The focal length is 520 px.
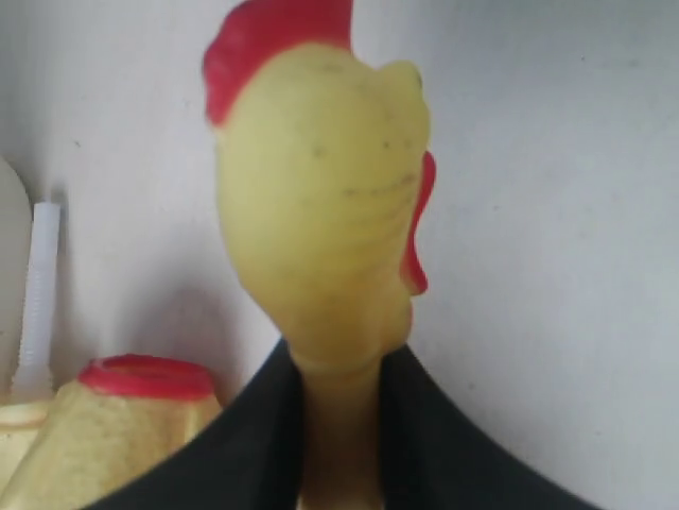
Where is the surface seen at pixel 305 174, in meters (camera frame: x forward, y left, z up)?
(0.084, 0.005, 0.009)

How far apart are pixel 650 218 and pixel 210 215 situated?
18.1 cm

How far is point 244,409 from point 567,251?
154 millimetres

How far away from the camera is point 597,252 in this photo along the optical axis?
0.20 metres

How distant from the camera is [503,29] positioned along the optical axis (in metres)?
0.21

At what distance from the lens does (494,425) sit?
203mm

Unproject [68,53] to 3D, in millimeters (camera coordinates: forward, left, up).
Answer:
(276, 141, 92)

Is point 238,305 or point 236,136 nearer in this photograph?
point 236,136

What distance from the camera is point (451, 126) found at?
0.21 metres

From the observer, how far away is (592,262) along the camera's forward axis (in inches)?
7.70

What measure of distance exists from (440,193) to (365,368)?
0.13 metres

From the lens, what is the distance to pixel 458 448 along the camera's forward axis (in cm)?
7.3

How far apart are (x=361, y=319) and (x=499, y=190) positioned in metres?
0.13

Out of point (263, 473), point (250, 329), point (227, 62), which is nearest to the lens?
point (263, 473)

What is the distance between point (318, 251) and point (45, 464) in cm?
15.8

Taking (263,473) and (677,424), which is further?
(677,424)

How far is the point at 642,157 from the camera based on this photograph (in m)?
0.19

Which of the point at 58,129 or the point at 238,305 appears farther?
the point at 58,129

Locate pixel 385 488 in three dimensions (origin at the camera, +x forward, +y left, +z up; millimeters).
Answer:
(93, -8, -45)

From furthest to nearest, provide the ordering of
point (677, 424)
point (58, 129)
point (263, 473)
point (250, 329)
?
point (58, 129) → point (250, 329) → point (677, 424) → point (263, 473)

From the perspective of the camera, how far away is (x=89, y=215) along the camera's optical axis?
0.868 feet

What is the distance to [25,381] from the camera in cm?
24.0
